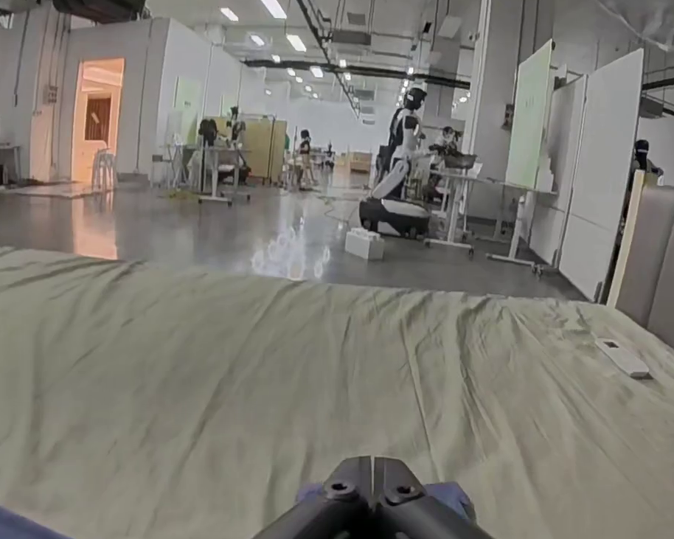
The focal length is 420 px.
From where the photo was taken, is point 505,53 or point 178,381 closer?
point 178,381

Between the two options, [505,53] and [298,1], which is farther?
[298,1]

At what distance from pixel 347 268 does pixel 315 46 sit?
19.382 ft

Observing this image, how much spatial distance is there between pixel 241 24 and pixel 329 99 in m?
2.403

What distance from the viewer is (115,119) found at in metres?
6.530

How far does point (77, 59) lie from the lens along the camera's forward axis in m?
6.135

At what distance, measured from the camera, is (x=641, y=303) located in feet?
2.750

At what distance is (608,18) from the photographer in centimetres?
510.4

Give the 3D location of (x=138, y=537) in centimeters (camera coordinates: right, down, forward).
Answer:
(-16.9, 21.7, 27.5)

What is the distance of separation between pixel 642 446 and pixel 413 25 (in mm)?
8168

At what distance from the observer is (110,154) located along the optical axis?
6.021 meters

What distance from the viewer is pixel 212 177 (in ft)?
19.939

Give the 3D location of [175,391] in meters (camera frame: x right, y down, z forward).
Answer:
(-0.207, 0.152, 0.494)

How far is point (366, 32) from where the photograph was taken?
707.0cm

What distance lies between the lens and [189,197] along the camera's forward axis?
5689mm

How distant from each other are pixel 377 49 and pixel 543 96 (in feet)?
15.451

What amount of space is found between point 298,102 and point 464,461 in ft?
24.762

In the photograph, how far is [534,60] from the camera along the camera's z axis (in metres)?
3.591

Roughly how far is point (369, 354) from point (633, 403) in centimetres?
43.2

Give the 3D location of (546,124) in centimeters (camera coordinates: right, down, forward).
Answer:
(195.4, -139.1, 347.7)

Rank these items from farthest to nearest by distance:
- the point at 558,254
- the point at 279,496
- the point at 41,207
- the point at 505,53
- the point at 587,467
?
the point at 505,53 → the point at 41,207 → the point at 558,254 → the point at 587,467 → the point at 279,496

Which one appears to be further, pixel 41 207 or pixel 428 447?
pixel 41 207

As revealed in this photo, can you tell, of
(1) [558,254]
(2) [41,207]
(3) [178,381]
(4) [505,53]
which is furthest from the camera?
(4) [505,53]
